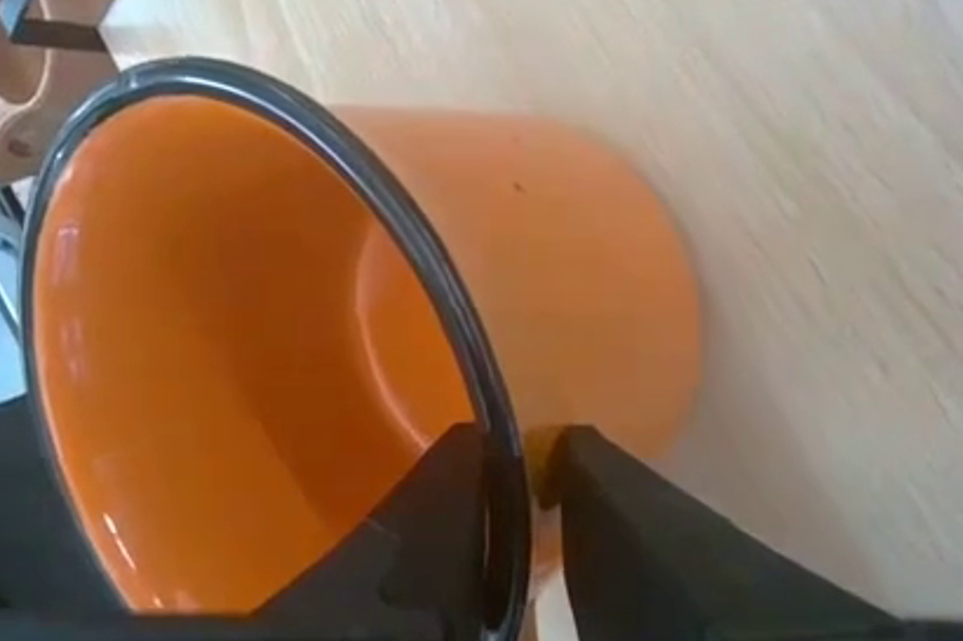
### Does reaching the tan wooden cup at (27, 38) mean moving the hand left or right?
Left

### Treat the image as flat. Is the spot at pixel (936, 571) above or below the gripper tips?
Below

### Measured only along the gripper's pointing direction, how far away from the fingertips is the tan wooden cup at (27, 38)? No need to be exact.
~170 mm

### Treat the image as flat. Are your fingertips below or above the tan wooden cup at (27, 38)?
Below

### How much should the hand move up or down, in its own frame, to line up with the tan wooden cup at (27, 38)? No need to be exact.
66 mm up

